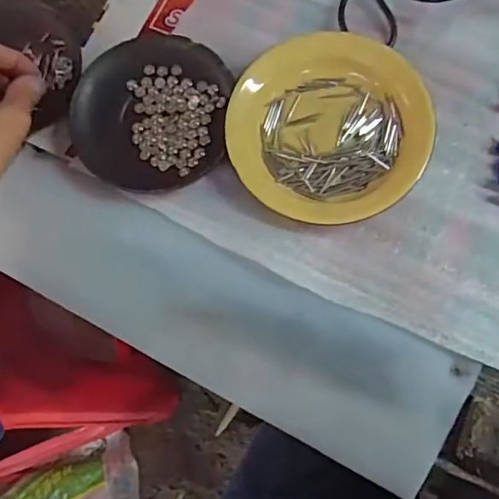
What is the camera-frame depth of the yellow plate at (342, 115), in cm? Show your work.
Opposite edges: (225, 127), (435, 127)
True span across the line of sight ≈ 14.2 cm
Span in pixels = 435 − 225 = 210 px
Focal length ≈ 530 px
Distance from the camera = focal length × true span ÷ span in pixels = 530 × 14.2 ÷ 210 = 35.8 cm
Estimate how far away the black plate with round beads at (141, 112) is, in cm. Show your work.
Opposite edges: (69, 111), (226, 111)
True span across the line of sight ≈ 11.0 cm
Span in pixels = 226 − 69 = 157 px
Distance from the camera = focal length × true span ÷ span in pixels = 530 × 11.0 ÷ 157 = 37.1 cm
